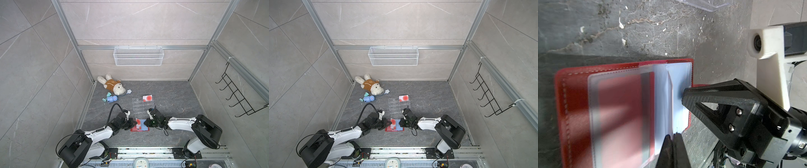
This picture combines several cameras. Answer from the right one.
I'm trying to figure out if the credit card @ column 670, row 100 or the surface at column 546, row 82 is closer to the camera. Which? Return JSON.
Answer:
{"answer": "surface at column 546, row 82"}
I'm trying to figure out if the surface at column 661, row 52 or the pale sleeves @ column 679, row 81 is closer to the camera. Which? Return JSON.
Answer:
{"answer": "surface at column 661, row 52"}
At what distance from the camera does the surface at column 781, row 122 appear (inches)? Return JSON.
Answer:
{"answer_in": 4.9}
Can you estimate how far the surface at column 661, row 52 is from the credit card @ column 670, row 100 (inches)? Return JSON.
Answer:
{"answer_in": 2.2}
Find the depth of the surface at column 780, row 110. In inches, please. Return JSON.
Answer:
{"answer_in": 5.3}
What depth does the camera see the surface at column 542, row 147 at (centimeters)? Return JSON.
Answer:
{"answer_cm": 8.0}
